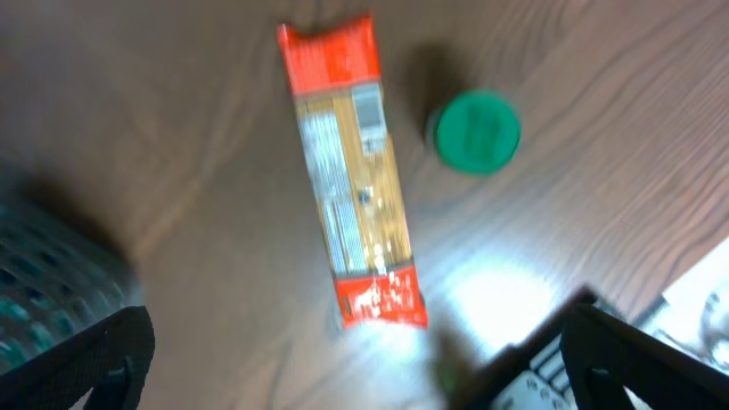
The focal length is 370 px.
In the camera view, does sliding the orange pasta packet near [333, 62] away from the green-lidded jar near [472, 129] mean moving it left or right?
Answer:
left
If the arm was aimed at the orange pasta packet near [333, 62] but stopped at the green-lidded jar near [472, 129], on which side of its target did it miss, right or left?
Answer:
right
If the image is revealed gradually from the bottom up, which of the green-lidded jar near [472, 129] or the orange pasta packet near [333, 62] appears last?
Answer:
the orange pasta packet
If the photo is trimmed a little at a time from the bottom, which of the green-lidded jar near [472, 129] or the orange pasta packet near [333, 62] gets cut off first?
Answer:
the green-lidded jar
